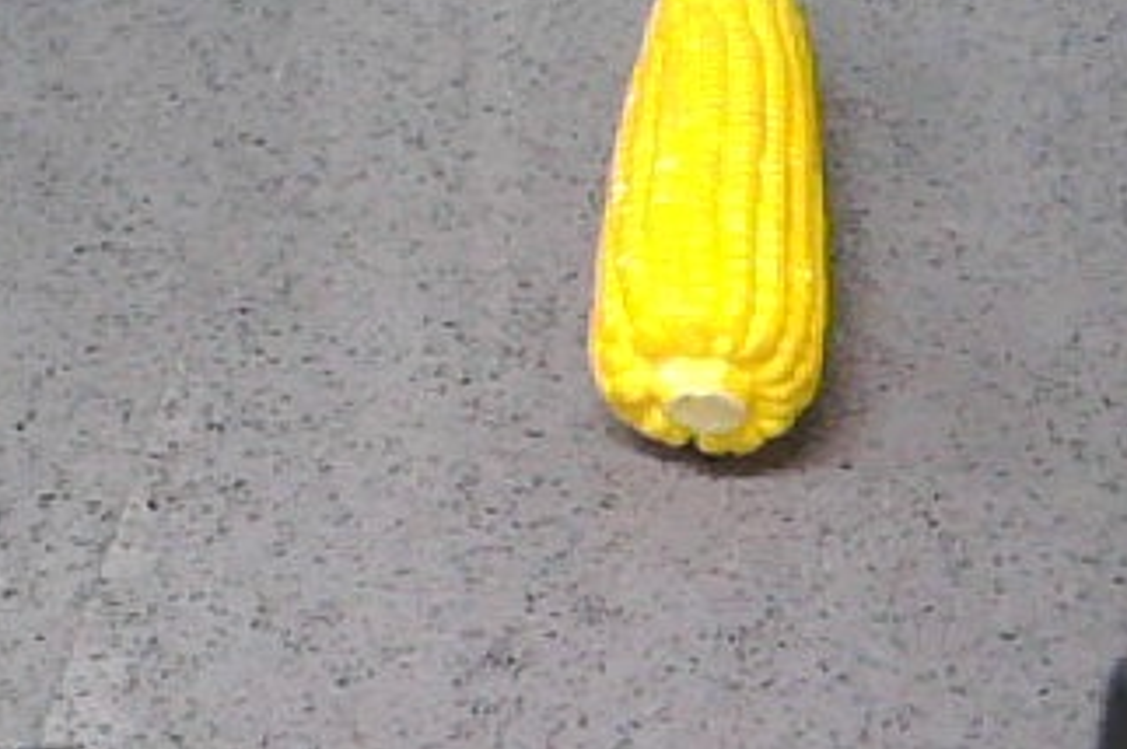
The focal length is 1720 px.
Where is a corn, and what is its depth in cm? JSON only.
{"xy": [712, 225], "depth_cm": 37.1}
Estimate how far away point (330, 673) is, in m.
0.341
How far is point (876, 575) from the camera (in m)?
0.365
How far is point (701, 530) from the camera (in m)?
0.371
